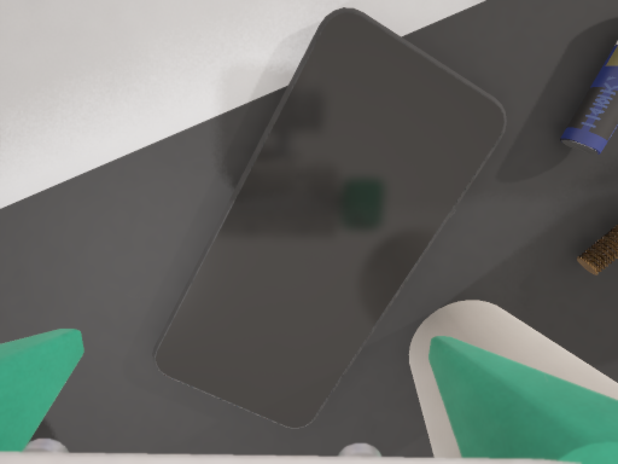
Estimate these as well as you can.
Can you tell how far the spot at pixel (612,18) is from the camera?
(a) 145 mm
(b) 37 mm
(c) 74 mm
a
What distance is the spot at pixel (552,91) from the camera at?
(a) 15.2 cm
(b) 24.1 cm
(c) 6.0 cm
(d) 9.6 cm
a
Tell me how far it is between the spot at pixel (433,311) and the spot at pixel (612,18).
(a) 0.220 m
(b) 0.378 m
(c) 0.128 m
c
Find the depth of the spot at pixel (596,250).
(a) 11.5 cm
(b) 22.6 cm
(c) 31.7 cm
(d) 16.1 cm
d
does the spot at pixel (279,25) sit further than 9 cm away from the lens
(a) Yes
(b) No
a
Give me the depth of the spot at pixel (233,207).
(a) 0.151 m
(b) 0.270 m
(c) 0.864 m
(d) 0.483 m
a
